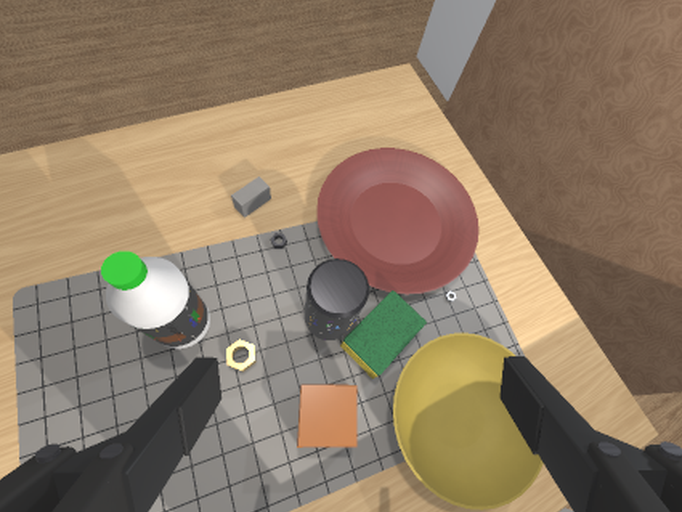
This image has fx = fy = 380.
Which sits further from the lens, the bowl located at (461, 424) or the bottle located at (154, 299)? bowl
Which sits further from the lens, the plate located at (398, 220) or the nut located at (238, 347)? plate
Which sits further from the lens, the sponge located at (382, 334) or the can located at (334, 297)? sponge
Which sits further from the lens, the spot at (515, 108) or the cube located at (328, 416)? spot at (515, 108)
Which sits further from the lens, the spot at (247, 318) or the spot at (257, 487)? spot at (247, 318)
